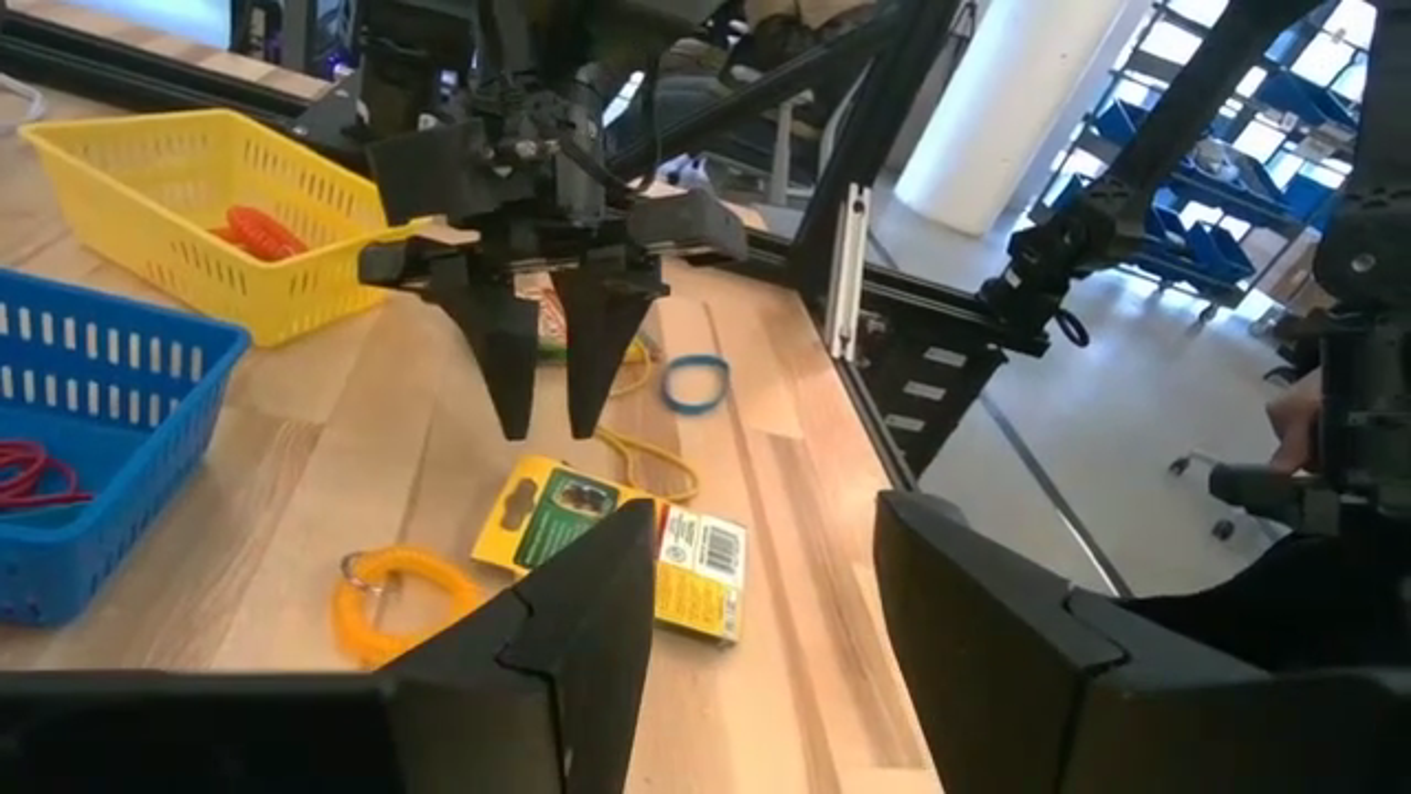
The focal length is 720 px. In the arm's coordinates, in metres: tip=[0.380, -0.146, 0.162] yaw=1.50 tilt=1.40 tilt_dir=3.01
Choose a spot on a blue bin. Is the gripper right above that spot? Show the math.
Blue bin: pixel (115, 365)
Where the gripper would land: below the image
Offset right in the image ≈ -0.208 m
Offset up in the image ≈ 0.156 m
Image right, in the arm's axes = (cos(yaw), sin(yaw)) = (cos(1.50), sin(1.50)) = (0.071, 0.997)
Image up, in the arm's axes = (-sin(yaw), cos(yaw)) = (-0.997, 0.071)
Move = offset right * image right + offset up * image up = -0.208 * (0.071, 0.997) + 0.156 * (-0.997, 0.071) = (-0.170, -0.196) m
New position = tip + move = (0.380, -0.146) + (-0.170, -0.196) = (0.210, -0.342) m
Length of the move = sqrt((-0.170)^2 + (-0.196)^2) = 0.259 m
Lined up (within 0.02 m)? 0.259 >= 0.02, so no
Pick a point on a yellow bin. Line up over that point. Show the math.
Yellow bin: pixel (155, 173)
Where the gripper would land: below the image
Offset right in the image ≈ -0.295 m
Offset up in the image ≈ 0.316 m
Image right, in the arm's axes = (cos(yaw), sin(yaw)) = (cos(1.50), sin(1.50)) = (0.071, 0.997)
Image up, in the arm's axes = (-sin(yaw), cos(yaw)) = (-0.997, 0.071)
Move = offset right * image right + offset up * image up = -0.295 * (0.071, 0.997) + 0.316 * (-0.997, 0.071) = (-0.336, -0.272) m
New position = tip + move = (0.380, -0.146) + (-0.336, -0.272) = (0.044, -0.418) m
Length of the move = sqrt((-0.336)^2 + (-0.272)^2) = 0.432 m
Lined up before the move (within 0.02 m)? 0.432 >= 0.02, so no
